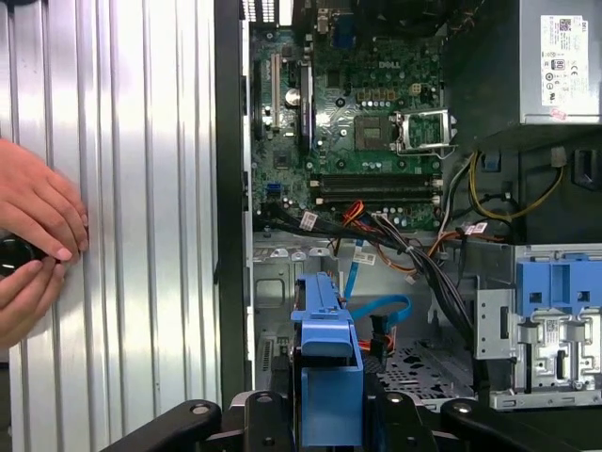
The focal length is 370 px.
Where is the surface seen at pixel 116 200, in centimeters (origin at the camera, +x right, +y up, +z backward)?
(-22.5, 3.7, -45.8)

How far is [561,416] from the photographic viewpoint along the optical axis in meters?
0.320

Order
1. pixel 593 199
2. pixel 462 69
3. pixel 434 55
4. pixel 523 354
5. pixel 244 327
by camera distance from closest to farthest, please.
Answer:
1. pixel 244 327
2. pixel 523 354
3. pixel 593 199
4. pixel 462 69
5. pixel 434 55

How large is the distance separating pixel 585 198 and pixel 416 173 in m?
0.172

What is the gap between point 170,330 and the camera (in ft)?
1.530

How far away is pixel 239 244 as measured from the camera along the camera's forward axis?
0.294 metres

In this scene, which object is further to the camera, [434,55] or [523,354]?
[434,55]

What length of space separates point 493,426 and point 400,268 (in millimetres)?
368

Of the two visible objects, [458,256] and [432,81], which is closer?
[458,256]

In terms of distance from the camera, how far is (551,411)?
0.320m

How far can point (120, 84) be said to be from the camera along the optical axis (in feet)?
1.488

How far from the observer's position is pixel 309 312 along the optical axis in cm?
14.8

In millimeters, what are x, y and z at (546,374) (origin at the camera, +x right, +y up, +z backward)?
(217, -126, -323)

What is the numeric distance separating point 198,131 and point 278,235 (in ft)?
0.535

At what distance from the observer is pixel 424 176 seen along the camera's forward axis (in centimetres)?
45.3

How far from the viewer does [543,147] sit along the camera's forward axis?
1.383 feet

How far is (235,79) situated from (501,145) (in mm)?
305

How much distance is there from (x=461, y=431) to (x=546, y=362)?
286 millimetres

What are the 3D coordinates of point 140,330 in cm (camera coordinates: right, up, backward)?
(-19.8, -12.5, -46.5)

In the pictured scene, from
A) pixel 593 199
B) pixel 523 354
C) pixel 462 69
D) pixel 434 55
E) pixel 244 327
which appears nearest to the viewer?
pixel 244 327

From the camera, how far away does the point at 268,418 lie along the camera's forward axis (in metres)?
0.097

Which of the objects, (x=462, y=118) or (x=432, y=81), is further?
(x=432, y=81)

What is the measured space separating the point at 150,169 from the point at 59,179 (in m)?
0.104
